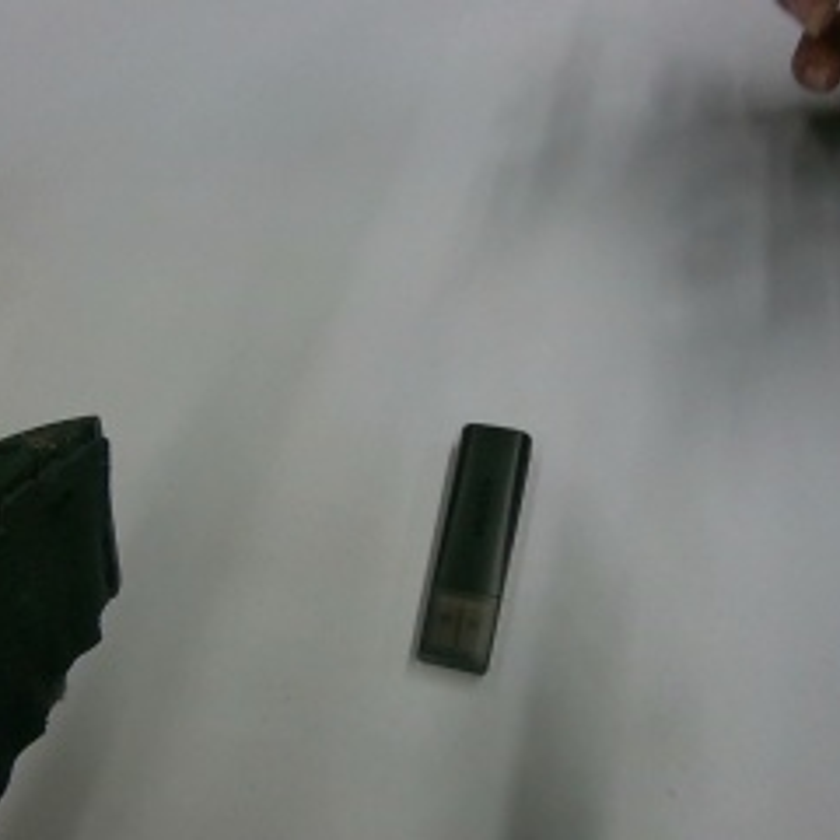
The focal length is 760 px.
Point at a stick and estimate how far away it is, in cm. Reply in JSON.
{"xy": [477, 544], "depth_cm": 18.0}
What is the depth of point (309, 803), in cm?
15.7
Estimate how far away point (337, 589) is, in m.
0.183
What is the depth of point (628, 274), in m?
0.240
